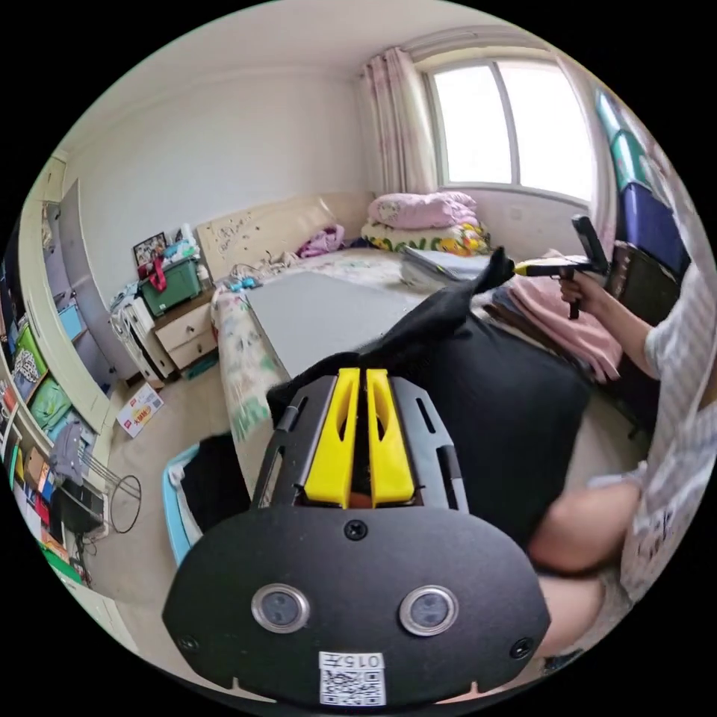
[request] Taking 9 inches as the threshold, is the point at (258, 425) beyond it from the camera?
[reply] Yes
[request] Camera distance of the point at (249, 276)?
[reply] 52.5 inches
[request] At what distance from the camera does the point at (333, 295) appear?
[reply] 32.4 inches
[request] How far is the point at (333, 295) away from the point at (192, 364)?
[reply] 52.4 inches
